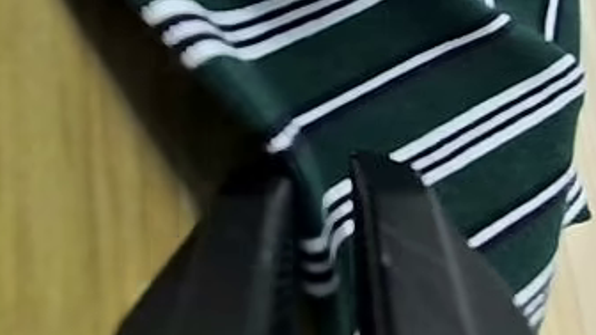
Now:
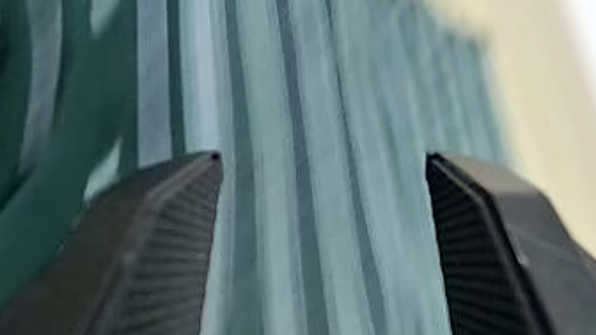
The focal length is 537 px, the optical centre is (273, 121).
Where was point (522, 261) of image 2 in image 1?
on the gripper
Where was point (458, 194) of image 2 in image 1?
on the gripper
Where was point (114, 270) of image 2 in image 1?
on the gripper
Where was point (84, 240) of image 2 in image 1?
on the gripper
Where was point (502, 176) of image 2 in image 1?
on the gripper
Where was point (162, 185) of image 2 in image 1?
on the gripper
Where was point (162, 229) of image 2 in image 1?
on the gripper
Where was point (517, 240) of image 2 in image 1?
on the gripper
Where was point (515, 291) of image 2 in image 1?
on the gripper
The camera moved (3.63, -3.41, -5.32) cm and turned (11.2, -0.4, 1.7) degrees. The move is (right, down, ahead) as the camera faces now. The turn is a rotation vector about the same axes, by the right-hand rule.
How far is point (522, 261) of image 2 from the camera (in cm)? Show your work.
In image 1: it moves with the camera, so can't triangulate
Depth by eye ≈ 6.3 cm
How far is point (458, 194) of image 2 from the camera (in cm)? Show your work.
In image 1: it moves with the camera, so can't triangulate
Depth by eye ≈ 8.0 cm
